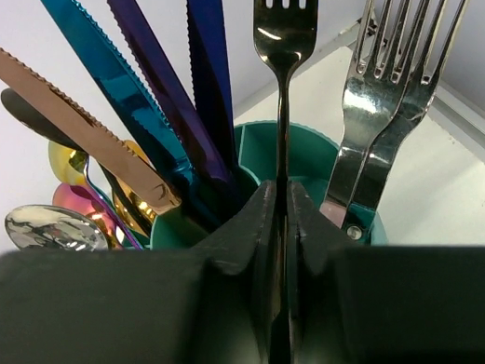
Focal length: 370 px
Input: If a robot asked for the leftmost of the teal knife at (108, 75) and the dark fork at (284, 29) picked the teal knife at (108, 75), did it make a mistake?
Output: No.
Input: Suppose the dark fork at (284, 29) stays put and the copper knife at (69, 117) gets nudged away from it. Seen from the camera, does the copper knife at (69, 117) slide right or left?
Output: Left.
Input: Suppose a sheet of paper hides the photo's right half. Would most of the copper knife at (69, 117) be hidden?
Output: No.
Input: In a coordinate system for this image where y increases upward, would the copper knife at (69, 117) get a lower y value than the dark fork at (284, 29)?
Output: Yes.
